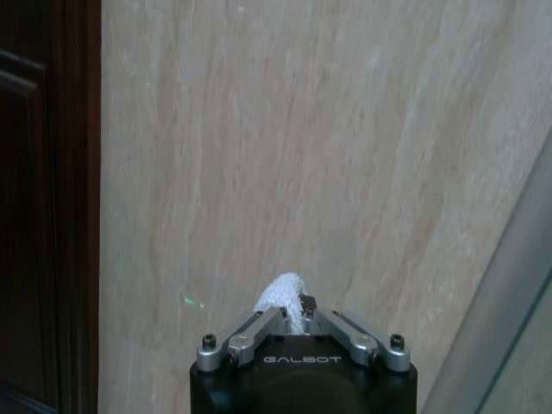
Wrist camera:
the white tuft depth value:
184 millimetres
the spot at pixel (489, 174) depth:
285 millimetres
distance between the spot at pixel (21, 299) and the spot at pixel (251, 289):
583 millimetres
